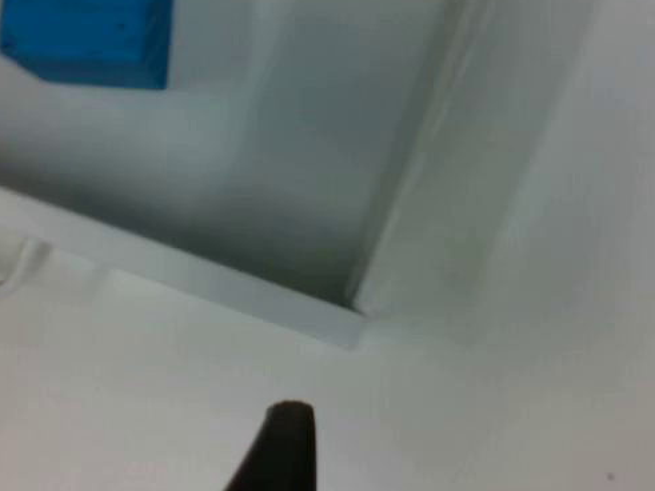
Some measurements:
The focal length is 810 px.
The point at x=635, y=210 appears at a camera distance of 30.8 cm.
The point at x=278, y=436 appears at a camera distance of 10.1 cm.
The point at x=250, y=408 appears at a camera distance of 30.4 cm.
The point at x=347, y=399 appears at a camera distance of 30.5 cm.
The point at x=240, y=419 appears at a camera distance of 30.4 cm.
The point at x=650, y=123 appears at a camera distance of 31.0 cm.
